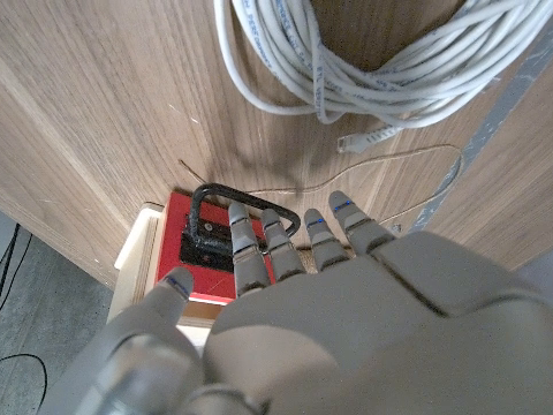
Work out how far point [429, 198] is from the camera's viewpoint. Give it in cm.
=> Roughly 30.5 cm from the viewpoint.
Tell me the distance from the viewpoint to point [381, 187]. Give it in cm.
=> Estimated at 28.2 cm.
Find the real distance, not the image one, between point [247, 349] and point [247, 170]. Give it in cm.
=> 19.2 cm or so.
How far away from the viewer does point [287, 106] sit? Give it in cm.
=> Its depth is about 17.7 cm.
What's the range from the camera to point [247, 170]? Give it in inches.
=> About 9.5 in from the camera.
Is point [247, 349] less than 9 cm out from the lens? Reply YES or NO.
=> YES
